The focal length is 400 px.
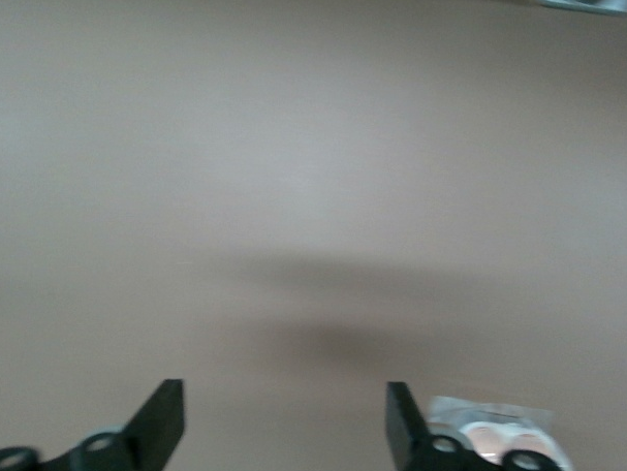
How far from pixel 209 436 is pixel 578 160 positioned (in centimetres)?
49.7

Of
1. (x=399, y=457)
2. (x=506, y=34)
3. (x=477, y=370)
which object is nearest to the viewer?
(x=399, y=457)

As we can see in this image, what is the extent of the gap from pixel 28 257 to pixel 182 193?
7.31 inches

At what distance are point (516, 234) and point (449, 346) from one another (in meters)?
0.14

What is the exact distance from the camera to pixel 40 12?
0.41m

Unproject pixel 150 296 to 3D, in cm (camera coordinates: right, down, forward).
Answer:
(-17.7, 6.7, 43.2)

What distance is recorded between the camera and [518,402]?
1.430 ft

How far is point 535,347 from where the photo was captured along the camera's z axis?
0.43 meters

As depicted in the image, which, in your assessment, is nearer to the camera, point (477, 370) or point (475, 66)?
point (475, 66)

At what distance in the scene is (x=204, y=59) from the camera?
409mm

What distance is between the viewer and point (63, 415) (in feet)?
1.46

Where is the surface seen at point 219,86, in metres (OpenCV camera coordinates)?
(-0.096, -0.153, 0.411)

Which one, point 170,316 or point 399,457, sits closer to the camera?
point 399,457

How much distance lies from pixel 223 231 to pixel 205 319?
0.323 feet

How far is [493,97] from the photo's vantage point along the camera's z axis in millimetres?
408

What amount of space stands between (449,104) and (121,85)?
0.34 m

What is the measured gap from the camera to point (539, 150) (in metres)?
0.41

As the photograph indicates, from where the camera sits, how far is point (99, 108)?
0.41 m

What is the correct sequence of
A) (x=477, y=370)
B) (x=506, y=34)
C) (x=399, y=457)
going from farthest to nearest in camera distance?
(x=477, y=370) > (x=506, y=34) > (x=399, y=457)

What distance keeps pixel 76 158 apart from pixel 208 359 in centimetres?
25.7

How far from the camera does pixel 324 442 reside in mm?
443

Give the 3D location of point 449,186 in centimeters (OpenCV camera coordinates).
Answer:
(14.2, -5.1, 41.7)
